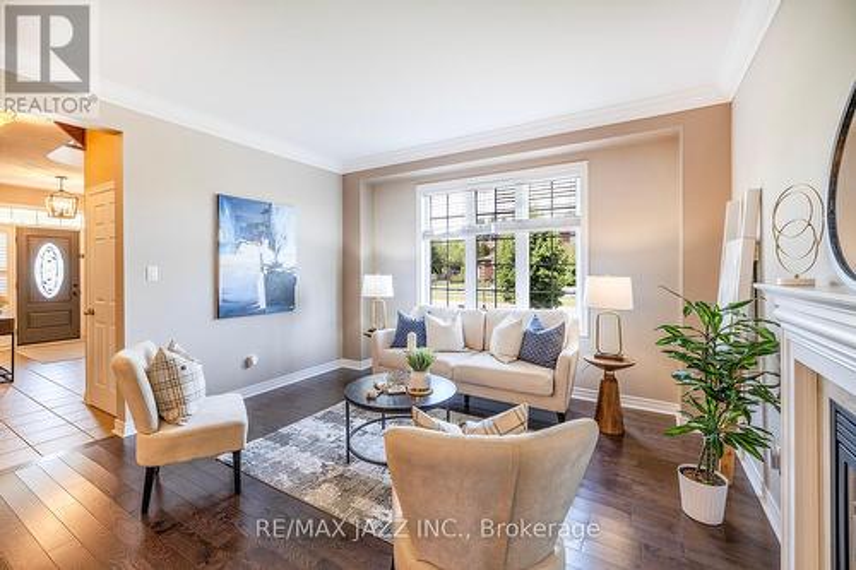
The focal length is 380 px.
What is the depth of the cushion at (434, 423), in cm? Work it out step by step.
Opposite edges: (411, 413), (463, 434)
Physical span ≈ 20.2 cm
Span in the image = √((463 - 411)² + (434 - 413)²) = 56 px
Depth = focal length · physical span / span in the image = 380 · 20.2 / 56 = 137.1 cm
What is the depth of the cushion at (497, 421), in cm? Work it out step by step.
Opposite edges: (462, 430), (529, 408)
Physical span ≈ 25.9 cm
Span in the image = √((529 - 462)² + (430 - 408)²) = 71 px
Depth = focal length · physical span / span in the image = 380 · 25.9 / 71 = 138.6 cm
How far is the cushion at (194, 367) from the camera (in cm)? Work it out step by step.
Opposite edges: (170, 339), (205, 395)
Physical span ≈ 43.8 cm
Span in the image = √((205 - 170)² + (395 - 339)²) = 66 px
Depth = focal length · physical span / span in the image = 380 · 43.8 / 66 = 252.2 cm
